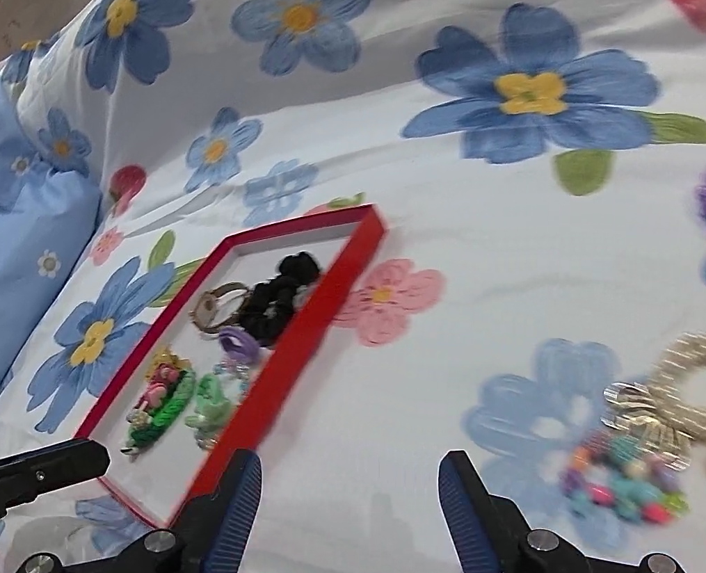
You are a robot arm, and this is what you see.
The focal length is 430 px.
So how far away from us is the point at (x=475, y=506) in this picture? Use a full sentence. The range from the camera to the point at (x=475, y=506) is 8.4 cm.
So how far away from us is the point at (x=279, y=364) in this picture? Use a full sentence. The range from the camera to the point at (x=279, y=364) is 26.1 cm.
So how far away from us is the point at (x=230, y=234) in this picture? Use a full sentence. The range from the camera to the point at (x=230, y=234) is 47.2 cm.
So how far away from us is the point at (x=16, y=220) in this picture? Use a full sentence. The range from the camera to the point at (x=16, y=220) is 64.6 cm.
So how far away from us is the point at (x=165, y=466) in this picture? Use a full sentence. The range from the camera to the point at (x=165, y=466) is 27.1 cm.
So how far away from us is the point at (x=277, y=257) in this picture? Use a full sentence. The range from the camera to the point at (x=277, y=257) is 41.3 cm.
